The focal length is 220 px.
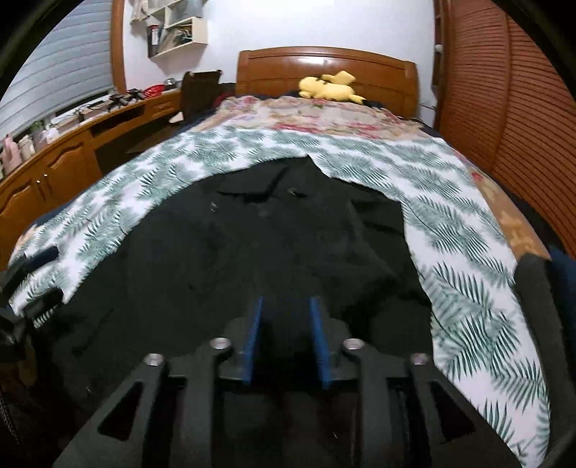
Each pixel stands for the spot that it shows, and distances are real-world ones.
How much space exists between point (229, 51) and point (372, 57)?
1171mm

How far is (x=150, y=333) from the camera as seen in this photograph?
14.0 cm

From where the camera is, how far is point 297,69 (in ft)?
4.67

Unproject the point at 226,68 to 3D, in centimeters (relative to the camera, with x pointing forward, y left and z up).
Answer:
(149.8, 52.5, 144.8)

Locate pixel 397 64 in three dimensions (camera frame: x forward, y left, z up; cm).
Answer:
(119.7, -84.0, 130.8)

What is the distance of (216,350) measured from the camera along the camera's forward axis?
71 mm

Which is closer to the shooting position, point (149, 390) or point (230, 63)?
point (149, 390)

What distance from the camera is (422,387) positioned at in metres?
0.05

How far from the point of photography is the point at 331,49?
4.173 feet

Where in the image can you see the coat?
[252, 245]

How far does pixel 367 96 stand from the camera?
140.2cm

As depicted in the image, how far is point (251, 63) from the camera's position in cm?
145.8

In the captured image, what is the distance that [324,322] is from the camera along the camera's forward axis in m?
0.09

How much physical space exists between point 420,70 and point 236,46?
151.3 centimetres

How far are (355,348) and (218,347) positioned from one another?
1.97 inches

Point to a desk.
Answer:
[72,144]

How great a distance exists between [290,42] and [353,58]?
1.667 ft

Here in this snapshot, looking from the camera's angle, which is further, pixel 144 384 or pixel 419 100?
pixel 419 100
